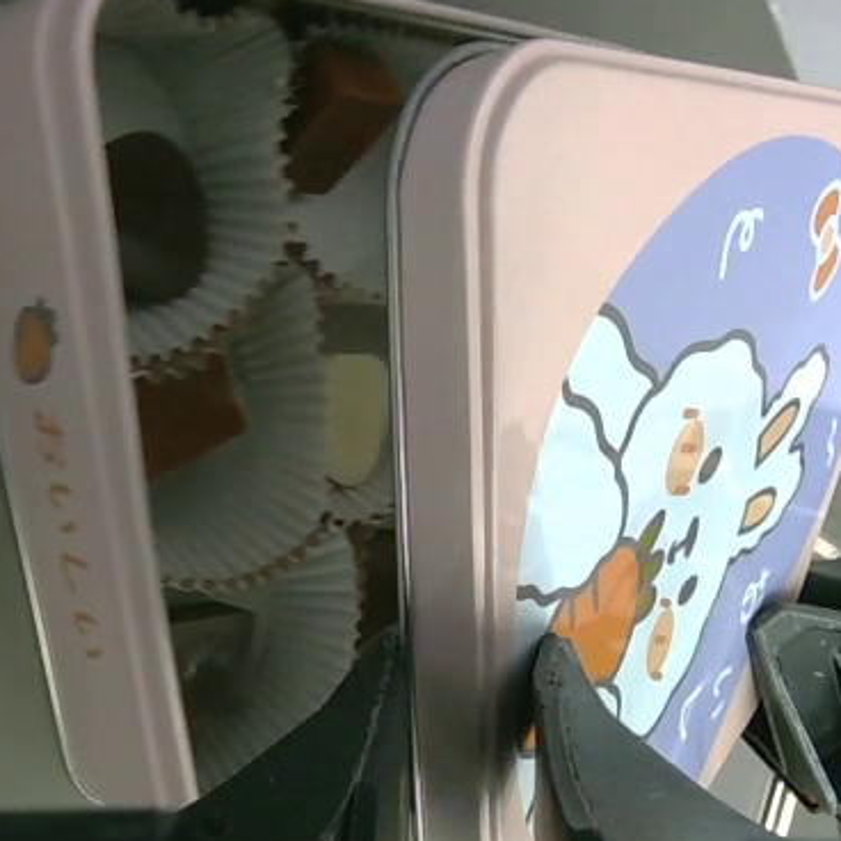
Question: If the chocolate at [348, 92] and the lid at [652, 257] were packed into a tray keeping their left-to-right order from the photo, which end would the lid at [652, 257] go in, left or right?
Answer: right

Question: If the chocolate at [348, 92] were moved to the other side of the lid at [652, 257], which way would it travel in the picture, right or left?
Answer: right

